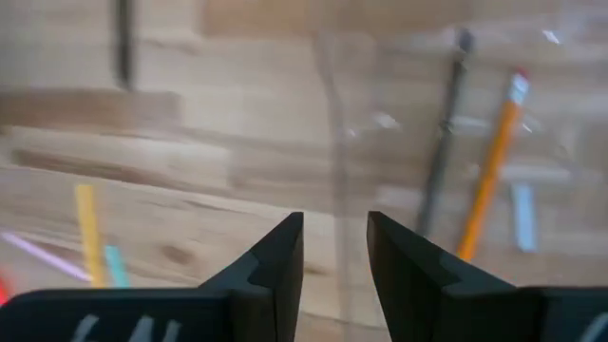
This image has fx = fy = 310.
How far must I push the gripper forward so the fingertips line up with the dark brown pencil located at x=442, y=142 (centimetres)? Roughly is fine. Digits only. 11
How far should you strafe to line up with the orange pencil located at x=489, y=180 (centimetres)? Roughly is fine. right by 11
How far is the orange pencil located at x=489, y=180 beyond where the jaws currently end, along the gripper axis (centimetres)? Roughly is fine. Digits only. 9
In image terms, is the dark brown pencil located at x=442, y=142 left of the end effector? (Y/N) N.
